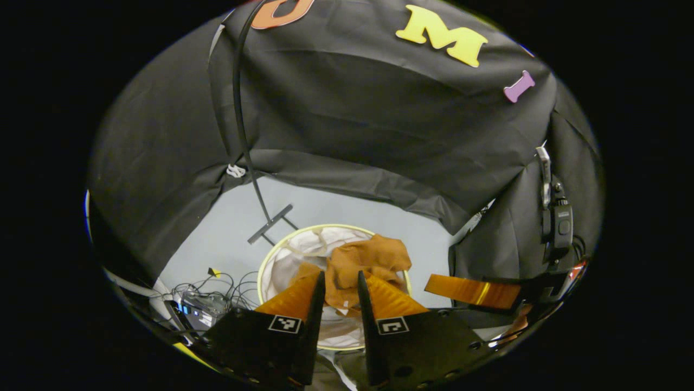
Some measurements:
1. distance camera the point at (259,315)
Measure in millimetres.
70
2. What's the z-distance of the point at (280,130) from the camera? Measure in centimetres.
68.5
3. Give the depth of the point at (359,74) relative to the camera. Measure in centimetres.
44.3
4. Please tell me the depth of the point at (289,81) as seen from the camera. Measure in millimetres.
482
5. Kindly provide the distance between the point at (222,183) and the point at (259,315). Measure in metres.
0.993
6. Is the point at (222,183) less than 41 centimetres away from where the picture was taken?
No
